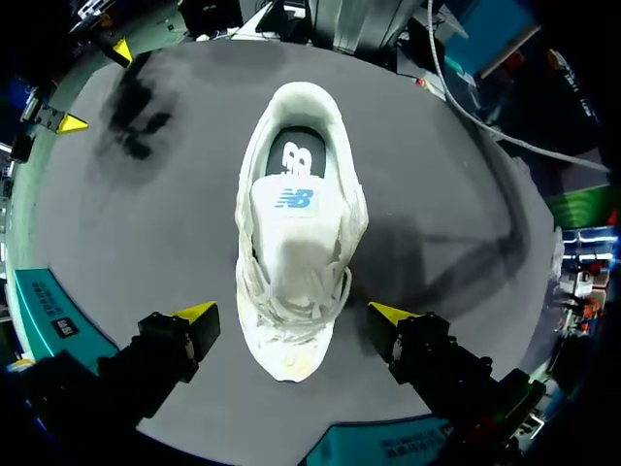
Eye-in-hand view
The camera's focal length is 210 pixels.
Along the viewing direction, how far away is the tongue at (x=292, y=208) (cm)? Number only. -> 14.4
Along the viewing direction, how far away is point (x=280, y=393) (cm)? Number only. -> 22.3
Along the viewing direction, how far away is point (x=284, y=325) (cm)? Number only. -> 15.1
